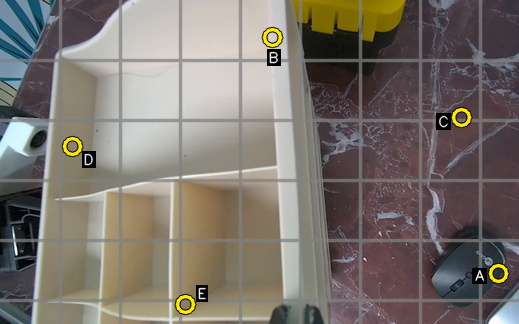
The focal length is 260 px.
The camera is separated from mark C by 34.1cm.
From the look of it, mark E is 12.7cm from the camera.
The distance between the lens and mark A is 27.8cm.
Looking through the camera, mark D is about 18.5cm away.
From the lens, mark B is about 10.9cm away.
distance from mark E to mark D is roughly 12.4cm
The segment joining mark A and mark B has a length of 37.5cm.
